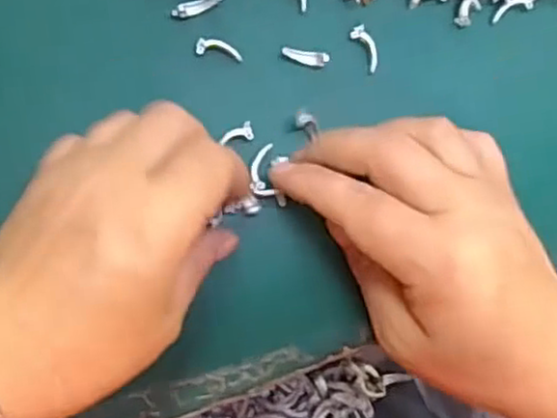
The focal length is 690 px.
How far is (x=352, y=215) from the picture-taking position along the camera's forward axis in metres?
0.260

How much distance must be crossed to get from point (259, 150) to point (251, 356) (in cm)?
8.7

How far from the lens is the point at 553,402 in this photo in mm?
259

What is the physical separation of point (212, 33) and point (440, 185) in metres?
0.116

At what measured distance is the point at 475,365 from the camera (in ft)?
0.842

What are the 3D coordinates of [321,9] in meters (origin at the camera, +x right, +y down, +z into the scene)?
(0.019, -0.088, 0.306)

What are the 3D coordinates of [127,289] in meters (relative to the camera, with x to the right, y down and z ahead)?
(-0.047, 0.025, 0.214)

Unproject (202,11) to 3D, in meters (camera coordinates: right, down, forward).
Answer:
(-0.033, -0.084, 0.292)

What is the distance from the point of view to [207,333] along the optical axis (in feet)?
0.950

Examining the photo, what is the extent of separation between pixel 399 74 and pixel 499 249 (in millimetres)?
95

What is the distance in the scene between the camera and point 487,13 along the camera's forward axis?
1.049 feet

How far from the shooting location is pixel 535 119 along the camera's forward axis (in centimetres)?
32.2

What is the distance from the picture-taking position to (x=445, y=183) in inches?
10.25

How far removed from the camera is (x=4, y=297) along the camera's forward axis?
0.213 meters

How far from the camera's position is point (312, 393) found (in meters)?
0.377

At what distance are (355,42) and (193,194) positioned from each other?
0.392 ft

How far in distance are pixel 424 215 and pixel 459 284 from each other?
27 millimetres
